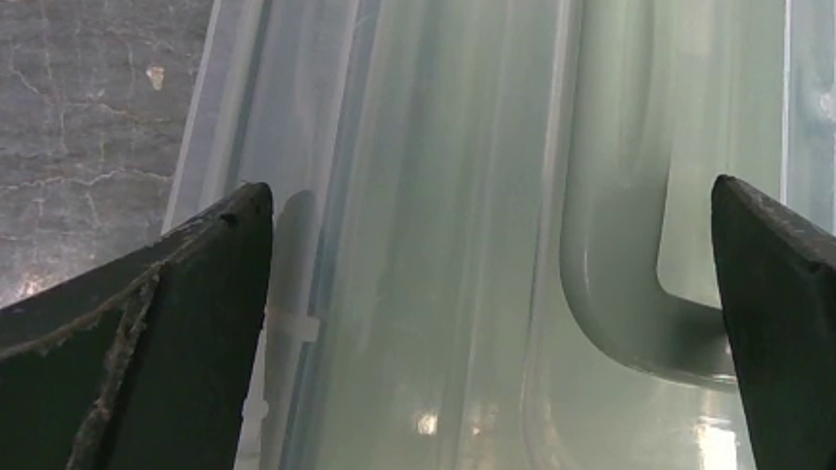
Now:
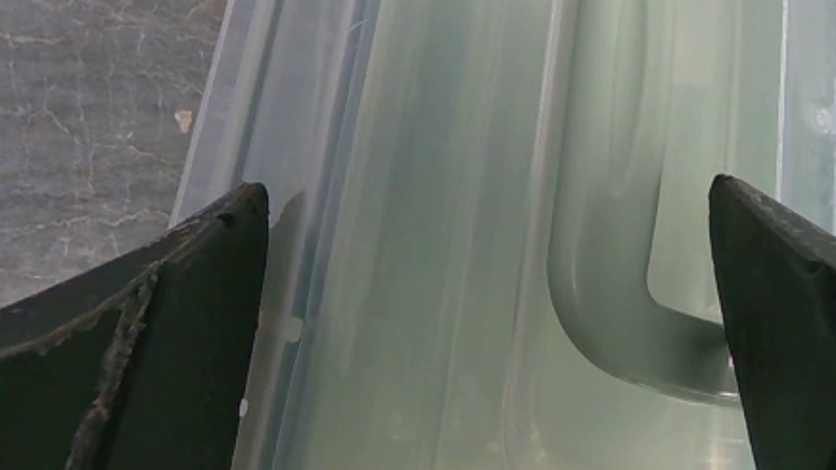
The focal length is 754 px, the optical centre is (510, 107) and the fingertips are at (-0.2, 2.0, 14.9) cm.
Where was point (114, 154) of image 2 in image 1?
[85, 113]
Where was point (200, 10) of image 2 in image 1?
out of view
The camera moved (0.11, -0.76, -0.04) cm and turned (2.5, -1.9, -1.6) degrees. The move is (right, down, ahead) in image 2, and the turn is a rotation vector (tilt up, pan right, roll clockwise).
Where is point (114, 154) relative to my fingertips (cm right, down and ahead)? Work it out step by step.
Same point in image 1: (85, 113)
Lens distortion: small
With the camera's turn undone = (85, 113) rotated by (-2.5, 1.9, 1.6) degrees = (117, 134)
Shift in y = 134 - 154 = -20 px
Pixels from centre = 134 - 107 = 27 px
Depth = (focal length × move down - pixels from centre × move ahead) / shift = (754 × (-0.76) - 27 × (-0.04)) / (-20) = (-573.04 - (-1.08)) / (-20) = -571.96 / (-20) = 28.6 cm
Right of the camera ≈ -15.2 cm
Down from the camera ≈ 1.8 cm
Offset = (right, down, depth) - fingertips = (-15.2, 1.8, 28.6) - (-0.2, 2.0, 14.9) = (-15.0, -0.2, 13.7) cm
Between the fingers? no
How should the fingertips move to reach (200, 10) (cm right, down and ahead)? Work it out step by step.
Same point in image 1: out of view, so can't triangulate
Depth ≈ 31.0 cm
Right of the camera = (x - centre x) × depth / focal length = (200 - 510) × 31.0 / 754 = -12.7 cm
Down from the camera = (y - centre y) × depth / focal length = (10 - 107) × 31.0 / 754 = -4.0 cm
Offset = (right, down, depth) - fingertips = (-12.7, -4.0, 31.0) - (-0.2, 2.0, 14.9) = (-12.5, -6.0, 16.1) cm
Between the fingers? no
